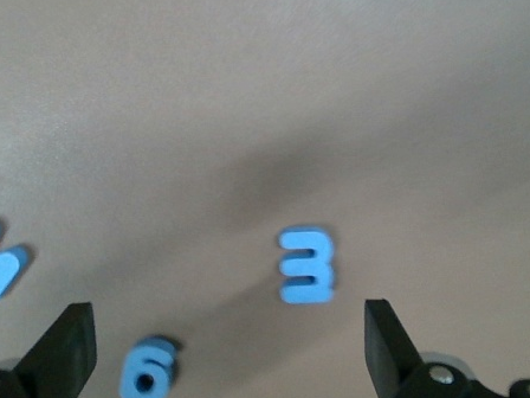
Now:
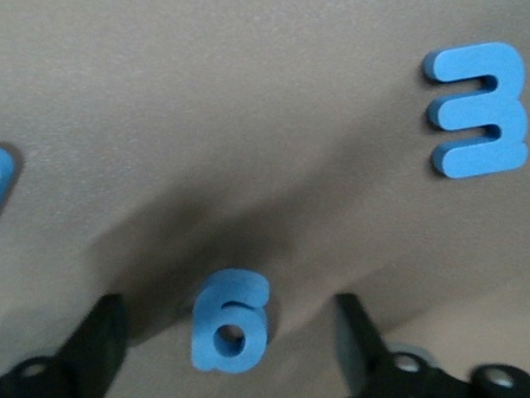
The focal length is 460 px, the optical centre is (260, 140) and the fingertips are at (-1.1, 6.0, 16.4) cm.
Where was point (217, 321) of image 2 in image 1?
[138, 370]
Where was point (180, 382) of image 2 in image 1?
out of view
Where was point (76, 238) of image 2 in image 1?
[57, 307]
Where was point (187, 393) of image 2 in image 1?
out of view
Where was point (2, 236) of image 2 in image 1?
[12, 300]
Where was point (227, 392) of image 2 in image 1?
out of view
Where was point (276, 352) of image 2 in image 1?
[175, 394]
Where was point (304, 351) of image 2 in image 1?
[193, 396]
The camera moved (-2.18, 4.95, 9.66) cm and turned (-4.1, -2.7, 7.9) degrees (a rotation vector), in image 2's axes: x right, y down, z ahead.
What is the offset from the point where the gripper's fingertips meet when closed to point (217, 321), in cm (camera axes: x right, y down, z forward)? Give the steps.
In image 1: (138, 370)
Lens distortion: small, but the shift is too small to rely on once the turn is undone
Estimated depth ≈ 14.0 cm
Right of the camera = (x - centre x) · depth / focal length = (217 - 260) · 14.0 / 460 = -1.3 cm
Down from the camera = (y - centre y) · depth / focal length = (321 - 140) · 14.0 / 460 = 5.5 cm
Offset = (right, down, depth) - fingertips = (-1.3, 5.5, 14.0) - (-1.1, 6.0, 16.4) = (-0.2, -0.5, -2.4) cm
Between the fingers? yes
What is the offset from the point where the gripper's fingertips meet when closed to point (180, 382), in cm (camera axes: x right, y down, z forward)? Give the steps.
In image 1: out of view, so can't triangulate
Estimated depth ≈ 15.6 cm
Right of the camera = (x - centre x) · depth / focal length = (180 - 260) · 15.6 / 460 = -2.7 cm
Down from the camera = (y - centre y) · depth / focal length = (382 - 140) · 15.6 / 460 = 8.2 cm
Offset = (right, down, depth) - fingertips = (-2.7, 8.2, 15.6) - (-1.1, 6.0, 16.4) = (-1.6, 2.2, -0.8) cm
Between the fingers? no
